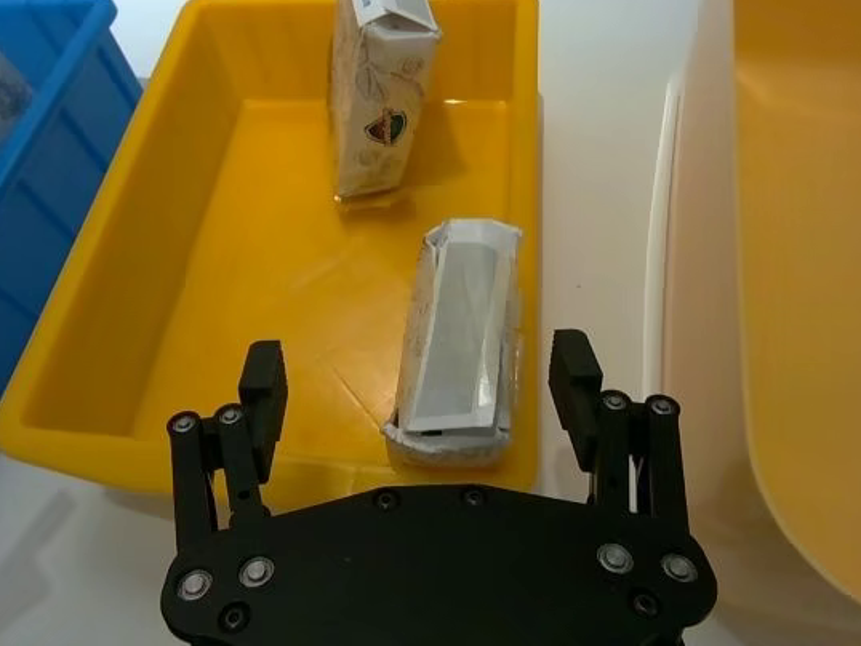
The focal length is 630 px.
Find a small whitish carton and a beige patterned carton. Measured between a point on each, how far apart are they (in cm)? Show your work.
Small whitish carton: pixel (464, 336), depth ≈ 16.7 cm
Beige patterned carton: pixel (376, 87), depth ≈ 26.1 cm
Gap in the image plane ≈ 9.6 cm
Depth gap = 26.1 - 16.7 = 9.4 cm
Straight-line distance = sqrt(gap in the image plane^2 + depth gap^2) = sqrt(9.6^2 + 9.4^2) = 13.4 cm
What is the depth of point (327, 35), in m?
0.326
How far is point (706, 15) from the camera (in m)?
0.249
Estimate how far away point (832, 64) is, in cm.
33.4
